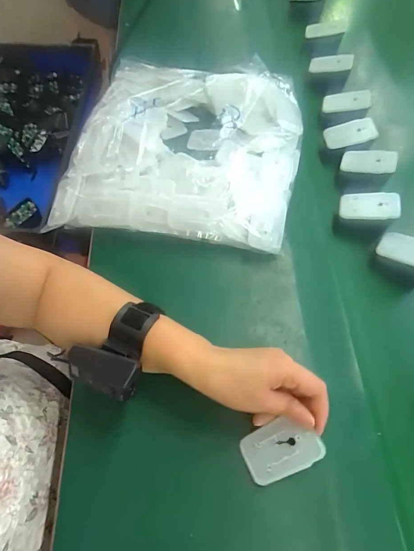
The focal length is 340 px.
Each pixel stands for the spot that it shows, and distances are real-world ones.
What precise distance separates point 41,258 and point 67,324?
0.069m

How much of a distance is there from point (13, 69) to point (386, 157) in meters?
0.772

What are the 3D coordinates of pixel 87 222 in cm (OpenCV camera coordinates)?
(-14.4, -6.2, 40.8)

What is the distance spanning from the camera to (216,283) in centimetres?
40.7

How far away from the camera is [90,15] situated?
41.38 inches

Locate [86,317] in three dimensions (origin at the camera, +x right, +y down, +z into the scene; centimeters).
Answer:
(-11.8, 4.2, 32.6)

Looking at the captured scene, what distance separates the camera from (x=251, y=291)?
1.310ft

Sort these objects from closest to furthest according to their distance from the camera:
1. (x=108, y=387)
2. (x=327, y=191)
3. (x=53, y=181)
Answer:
(x=108, y=387), (x=327, y=191), (x=53, y=181)

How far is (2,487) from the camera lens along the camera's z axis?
11.51 inches

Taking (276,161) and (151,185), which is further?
(276,161)

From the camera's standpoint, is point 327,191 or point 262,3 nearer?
point 327,191

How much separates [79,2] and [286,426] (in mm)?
1269

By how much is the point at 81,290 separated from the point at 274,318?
0.682 feet

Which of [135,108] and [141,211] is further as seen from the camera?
[135,108]

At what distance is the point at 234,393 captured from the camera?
28.2 centimetres

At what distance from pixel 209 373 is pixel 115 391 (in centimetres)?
8.0

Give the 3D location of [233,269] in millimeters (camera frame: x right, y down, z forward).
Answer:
(32, -5, 417)

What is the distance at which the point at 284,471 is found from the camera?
29.3 centimetres

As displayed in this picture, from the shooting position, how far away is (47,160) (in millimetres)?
690

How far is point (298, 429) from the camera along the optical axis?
30.2cm

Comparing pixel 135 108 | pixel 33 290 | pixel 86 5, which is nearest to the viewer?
pixel 33 290

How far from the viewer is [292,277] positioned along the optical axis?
415 mm

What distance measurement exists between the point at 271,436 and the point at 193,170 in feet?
1.065
